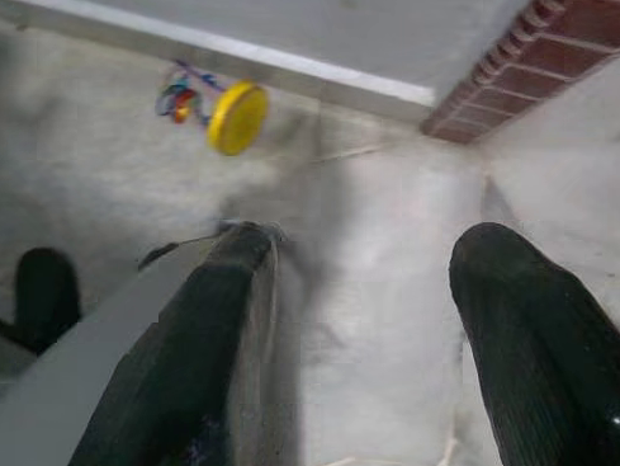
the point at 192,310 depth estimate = 7 centimetres.
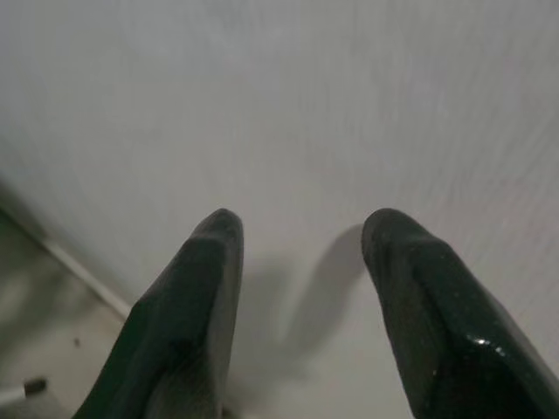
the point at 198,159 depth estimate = 20 centimetres.
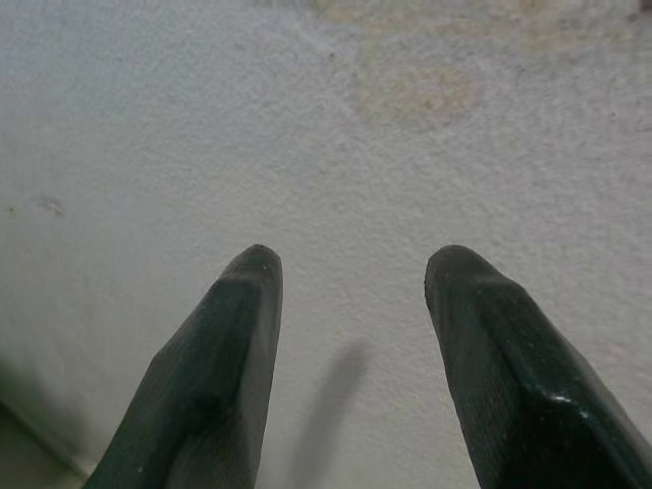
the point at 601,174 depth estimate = 11 centimetres.
